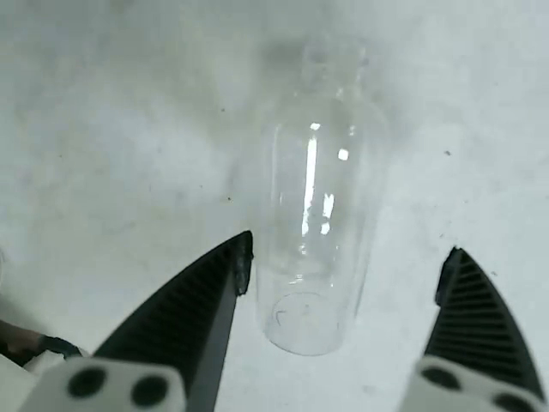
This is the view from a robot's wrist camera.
The bottle @ column 318, row 223 appears at a camera distance of 6.5 inches.
The vector from the surface at column 277, row 149 to the bottle @ column 318, row 223 has a length of 1.5 inches.
The camera is separated from the surface at column 142, row 222 by 6.8 inches.
The surface at column 404, row 200 lies at roughly 6.2 inches from the camera.
Between the surface at column 277, row 149 and the surface at column 87, row 380, the greater distance from the camera belongs to the surface at column 277, row 149.
The range from the camera to the surface at column 316, row 249 is 6.8 inches.
